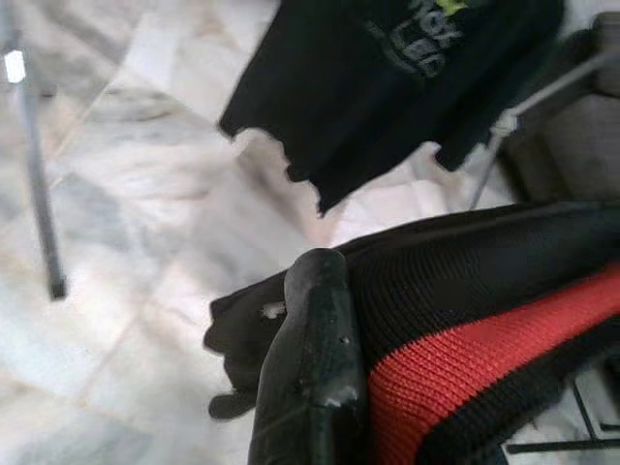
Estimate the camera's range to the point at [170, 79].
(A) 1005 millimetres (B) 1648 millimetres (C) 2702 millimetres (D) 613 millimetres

(A) 1005 millimetres

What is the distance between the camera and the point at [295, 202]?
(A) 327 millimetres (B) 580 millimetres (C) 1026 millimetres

(C) 1026 millimetres

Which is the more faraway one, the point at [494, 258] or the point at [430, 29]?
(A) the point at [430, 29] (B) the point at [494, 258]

(A) the point at [430, 29]

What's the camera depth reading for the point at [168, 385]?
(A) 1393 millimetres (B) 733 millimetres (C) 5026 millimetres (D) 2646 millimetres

(B) 733 millimetres

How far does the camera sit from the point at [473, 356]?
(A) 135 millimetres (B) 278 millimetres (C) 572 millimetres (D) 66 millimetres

(D) 66 millimetres

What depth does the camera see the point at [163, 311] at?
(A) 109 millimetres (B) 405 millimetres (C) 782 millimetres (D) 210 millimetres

(C) 782 millimetres

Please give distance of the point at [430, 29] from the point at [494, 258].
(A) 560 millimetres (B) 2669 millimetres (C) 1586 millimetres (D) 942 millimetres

(A) 560 millimetres

